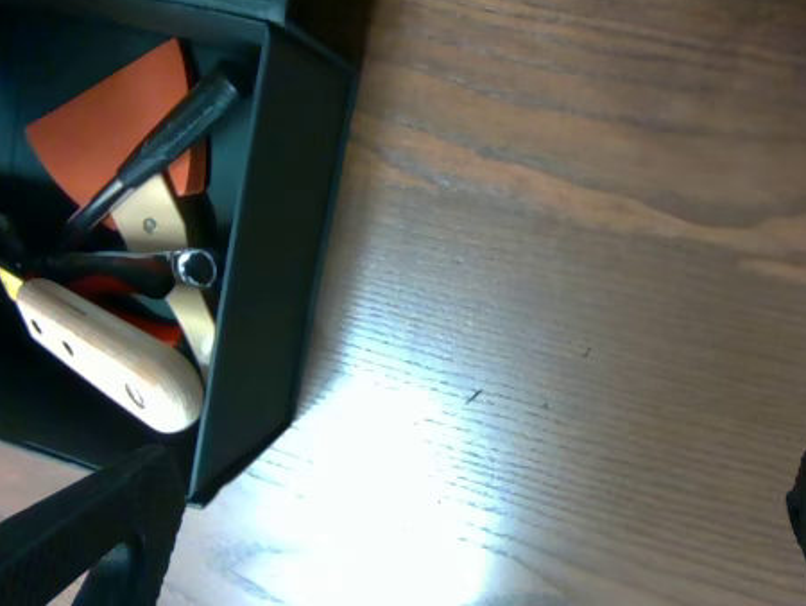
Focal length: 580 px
Operator: 12 millimeters wide hole, the cream handle located at (137, 370) pass or not
Yes or no?
Robot: no
Operator: Need depth of the cream handle located at (137, 370) from the camera. Give it in millimetres. Roughly is fine. Just the number.
Robot: 217
